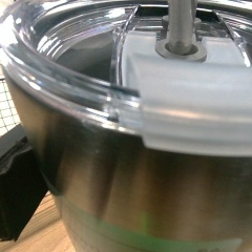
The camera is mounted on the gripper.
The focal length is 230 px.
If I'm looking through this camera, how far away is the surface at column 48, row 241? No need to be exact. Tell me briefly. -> Estimated at 0.22 m.
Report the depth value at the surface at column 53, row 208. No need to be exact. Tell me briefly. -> Looks like 0.25 m.
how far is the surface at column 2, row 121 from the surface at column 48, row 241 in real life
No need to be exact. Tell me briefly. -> Somewhere around 0.21 m.
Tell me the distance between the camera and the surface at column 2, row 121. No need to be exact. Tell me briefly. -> 0.36 m, roughly.
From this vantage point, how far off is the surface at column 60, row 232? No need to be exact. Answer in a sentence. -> It's about 0.23 m away.
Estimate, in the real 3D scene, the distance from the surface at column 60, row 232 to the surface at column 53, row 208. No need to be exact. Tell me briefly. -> Around 0.03 m.
